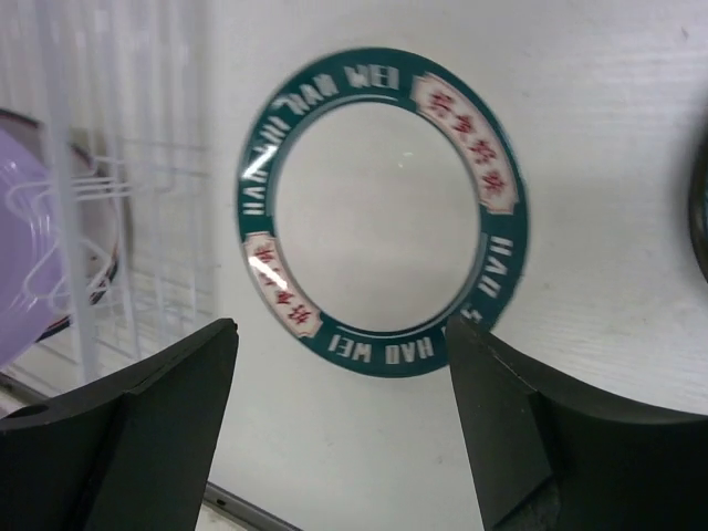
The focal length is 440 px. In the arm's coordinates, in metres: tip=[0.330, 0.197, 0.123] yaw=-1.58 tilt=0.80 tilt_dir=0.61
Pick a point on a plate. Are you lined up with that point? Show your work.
Plate: pixel (30, 264)
Where the gripper would land if lowered vertically: (446, 262)
Gap right in the image ≈ -0.265 m
Gap up in the image ≈ -0.013 m
Image right, in the arm's axes = (cos(yaw), sin(yaw)) = (cos(-1.58), sin(-1.58)) = (-0.009, -1.000)
Image up, in the arm's axes = (-sin(yaw), cos(yaw)) = (1.000, -0.009)
Move = gap right · image right + gap up · image up = -0.265 · (-0.009, -1.000) + (-0.013) · (1.000, -0.009) = (-0.011, 0.265) m
Target = tip + move = (0.330, 0.197) + (-0.011, 0.265) = (0.319, 0.462) m
Distance to move = √((-0.011)² + 0.265²) = 0.265 m
Lined up (within 0.02 m)? 0.265 ≥ 0.02, so no
